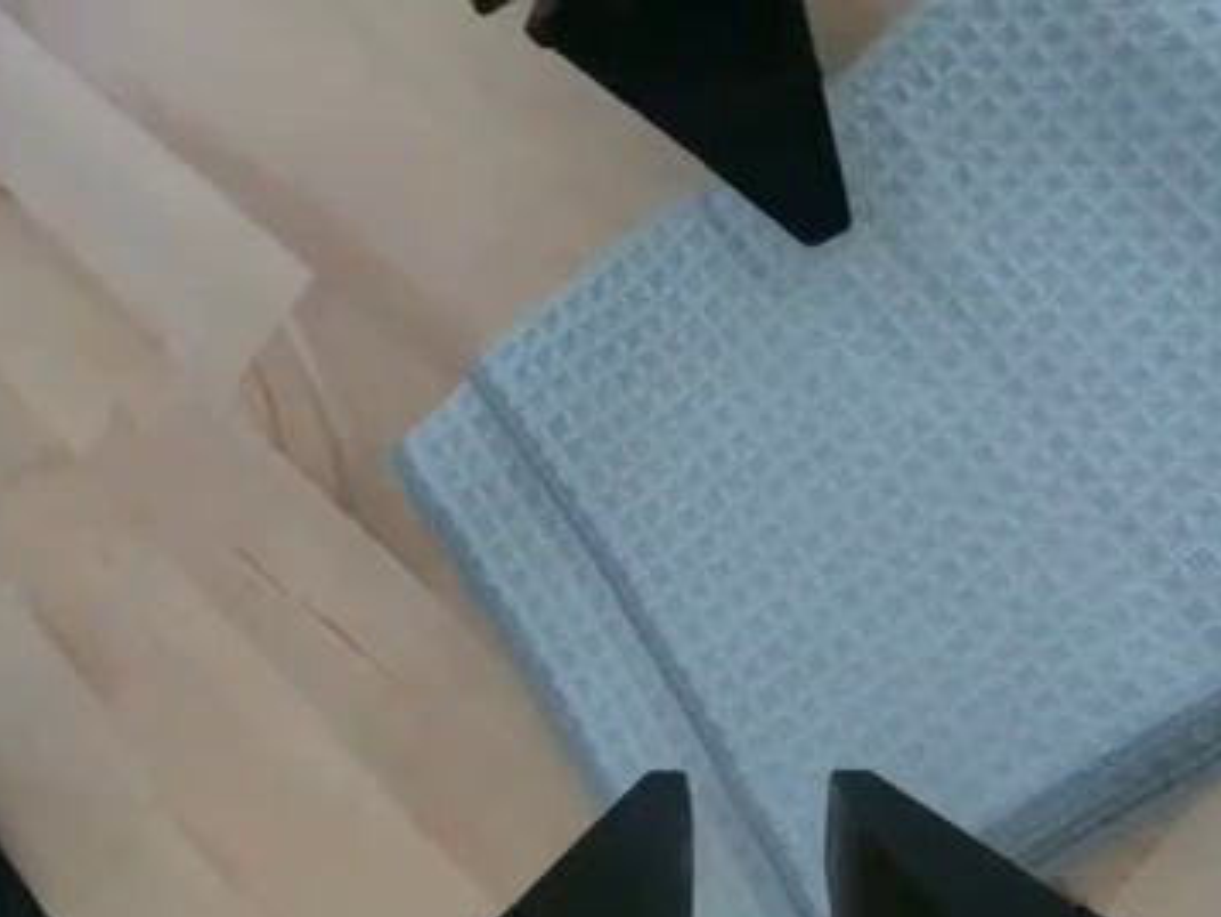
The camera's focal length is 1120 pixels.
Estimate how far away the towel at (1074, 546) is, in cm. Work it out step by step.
True size ≈ 14.9 cm
Edges: (853, 200), (1214, 765)
Apparent size = sqrt((1214 - 853)^2 + (765 - 200)^2) = 670 px
Distance from the camera = focal length * true size / apparent size = 1120 * 14.9 / 670 = 24.9 cm
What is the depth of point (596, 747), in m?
0.266
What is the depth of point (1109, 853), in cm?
22.4
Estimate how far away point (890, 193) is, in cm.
26.0
